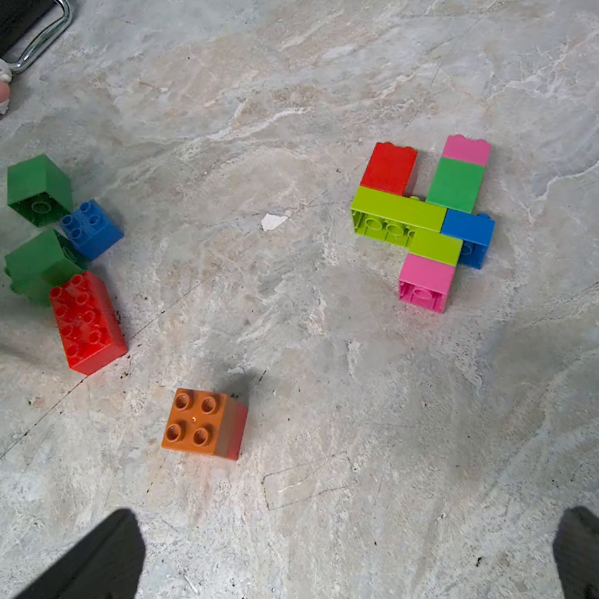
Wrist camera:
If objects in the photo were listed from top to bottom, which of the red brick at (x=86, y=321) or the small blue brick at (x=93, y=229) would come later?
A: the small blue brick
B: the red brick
B

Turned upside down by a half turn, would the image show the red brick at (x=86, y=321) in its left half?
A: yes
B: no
B

